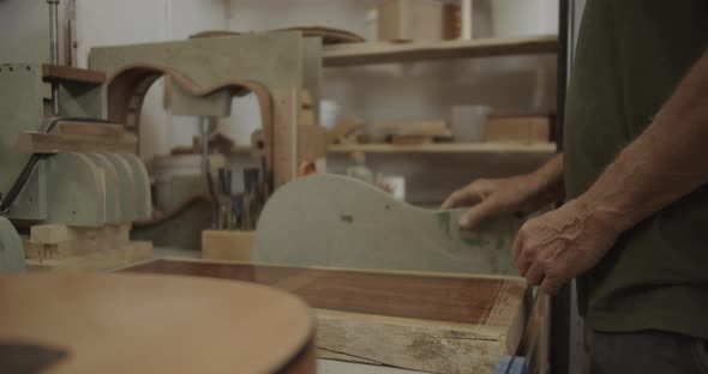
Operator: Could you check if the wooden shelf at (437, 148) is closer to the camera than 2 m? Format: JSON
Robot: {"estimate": false}
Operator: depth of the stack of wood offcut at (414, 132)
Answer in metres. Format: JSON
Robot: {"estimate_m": 2.53}
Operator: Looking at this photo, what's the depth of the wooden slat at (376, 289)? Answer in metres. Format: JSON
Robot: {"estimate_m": 1.32}
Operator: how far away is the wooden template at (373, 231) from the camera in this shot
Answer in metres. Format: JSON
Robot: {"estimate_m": 1.53}
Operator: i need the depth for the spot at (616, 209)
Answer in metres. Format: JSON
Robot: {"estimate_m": 1.16}
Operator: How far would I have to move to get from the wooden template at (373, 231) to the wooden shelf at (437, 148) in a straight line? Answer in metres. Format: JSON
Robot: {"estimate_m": 1.00}
